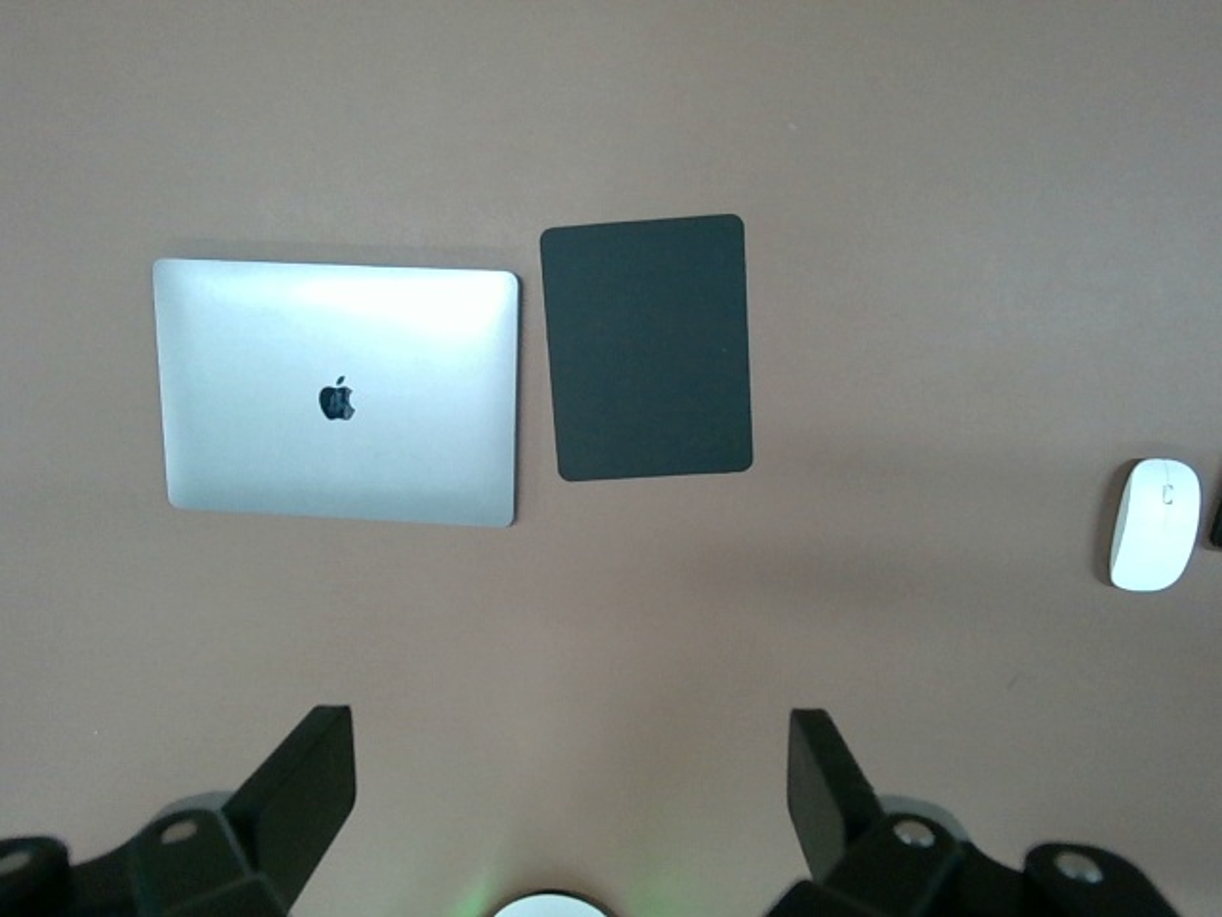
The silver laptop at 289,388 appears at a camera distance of 62.0 cm.
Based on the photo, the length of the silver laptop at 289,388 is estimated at 30.1 cm.
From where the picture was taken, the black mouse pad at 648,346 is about 61.0 cm away.
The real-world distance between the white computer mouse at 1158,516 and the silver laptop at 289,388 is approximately 72.3 cm.
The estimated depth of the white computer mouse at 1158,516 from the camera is 59.5 cm.
